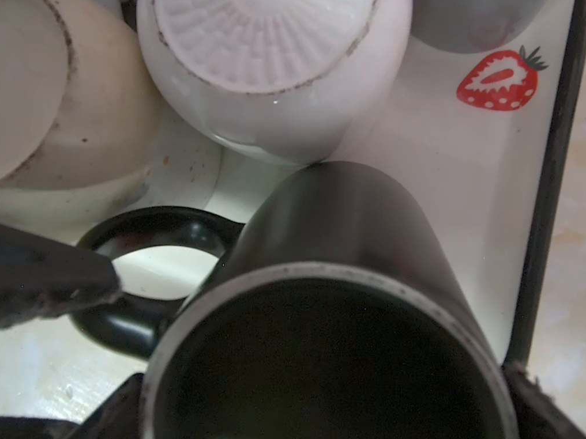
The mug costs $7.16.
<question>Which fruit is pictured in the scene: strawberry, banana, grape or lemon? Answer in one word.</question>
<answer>Strawberry</answer>
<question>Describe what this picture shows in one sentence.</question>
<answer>A dark mug with a black handle is seen close up on a white, dark-rimmed tray with a strawberry print, beside upside-down pale cups or bowls.</answer>
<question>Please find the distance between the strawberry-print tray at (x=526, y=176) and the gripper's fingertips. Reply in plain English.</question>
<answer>The gap between the jaw tips and the strawberry-print tray at (x=526, y=176) is about 145 millimetres.</answer>
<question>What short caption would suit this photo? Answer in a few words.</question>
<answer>Dark mug on a strawberry-print tray</answer>
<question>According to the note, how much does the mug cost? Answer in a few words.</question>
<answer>$7.16</answer>
